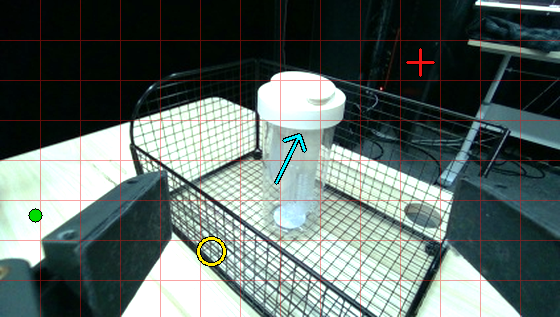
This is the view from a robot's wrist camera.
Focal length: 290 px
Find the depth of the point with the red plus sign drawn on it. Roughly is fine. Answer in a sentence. By my estimate, the point with the red plus sign drawn on it is 1488 mm from the camera.
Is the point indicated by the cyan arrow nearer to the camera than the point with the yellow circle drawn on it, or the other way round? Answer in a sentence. The nearer to the camera, of the point with the yellow circle drawn on it and the point indicated by the cyan arrow, is the point indicated by the cyan arrow.
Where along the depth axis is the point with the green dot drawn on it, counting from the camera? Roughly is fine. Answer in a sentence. The point with the green dot drawn on it lies at roughly 361 mm from the camera.
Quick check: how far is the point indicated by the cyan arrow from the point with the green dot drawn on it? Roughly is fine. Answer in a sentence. distance from the point indicated by the cyan arrow to the point with the green dot drawn on it is roughly 355 mm
